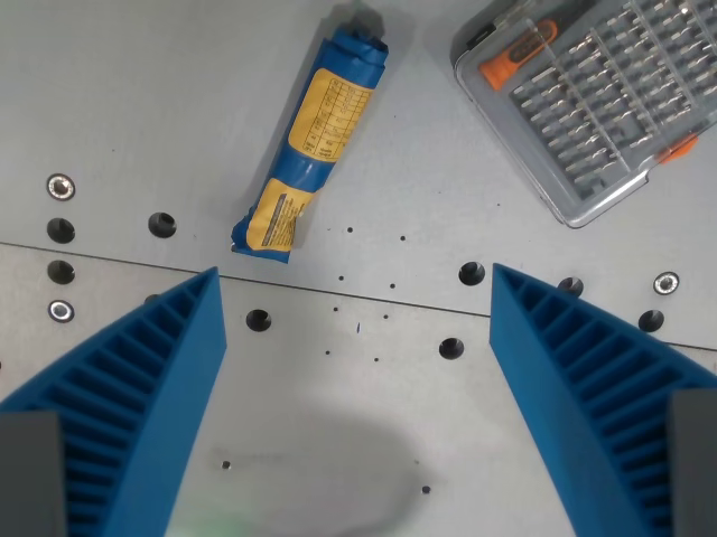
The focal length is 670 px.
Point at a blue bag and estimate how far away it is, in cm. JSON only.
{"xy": [314, 140], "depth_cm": 39.2}
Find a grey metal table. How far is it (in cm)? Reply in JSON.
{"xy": [134, 101], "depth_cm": 41.4}
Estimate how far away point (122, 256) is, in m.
0.459
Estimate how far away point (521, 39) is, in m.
0.390
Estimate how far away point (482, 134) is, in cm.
42.7
